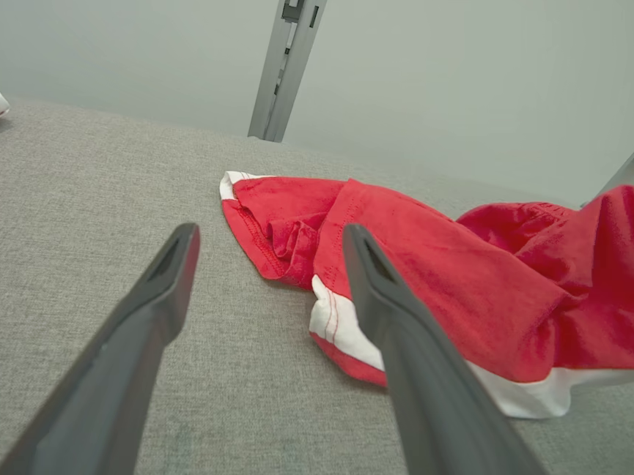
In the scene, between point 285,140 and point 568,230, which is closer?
point 568,230

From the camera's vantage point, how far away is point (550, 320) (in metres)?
0.228

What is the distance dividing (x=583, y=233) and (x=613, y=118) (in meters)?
0.967

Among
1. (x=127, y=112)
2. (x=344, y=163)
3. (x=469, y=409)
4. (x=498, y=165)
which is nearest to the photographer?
(x=469, y=409)

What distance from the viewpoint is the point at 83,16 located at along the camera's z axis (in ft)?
1.624

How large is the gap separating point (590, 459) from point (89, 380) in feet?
0.919

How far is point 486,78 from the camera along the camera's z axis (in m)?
0.779

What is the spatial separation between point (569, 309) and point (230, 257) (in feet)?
0.672

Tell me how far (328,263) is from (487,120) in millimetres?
777

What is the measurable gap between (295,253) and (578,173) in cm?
109.6

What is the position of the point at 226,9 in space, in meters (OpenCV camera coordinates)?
(-0.146, -0.378, 0.554)

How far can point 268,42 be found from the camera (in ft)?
1.996

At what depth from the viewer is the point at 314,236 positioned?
254 mm

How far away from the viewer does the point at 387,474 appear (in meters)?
0.177

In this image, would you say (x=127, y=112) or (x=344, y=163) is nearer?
(x=344, y=163)

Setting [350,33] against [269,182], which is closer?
[269,182]

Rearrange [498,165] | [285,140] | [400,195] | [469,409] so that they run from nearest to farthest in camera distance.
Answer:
[469,409] < [400,195] < [285,140] < [498,165]

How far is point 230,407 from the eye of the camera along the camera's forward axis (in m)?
0.169

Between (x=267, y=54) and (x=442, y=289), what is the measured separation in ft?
1.826

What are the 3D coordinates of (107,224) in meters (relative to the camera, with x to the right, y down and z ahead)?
(-0.138, -0.008, 0.219)

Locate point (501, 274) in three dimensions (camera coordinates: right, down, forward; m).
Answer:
(0.107, 0.021, 0.228)

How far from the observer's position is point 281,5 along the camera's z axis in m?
0.576

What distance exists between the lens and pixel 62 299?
0.171 m
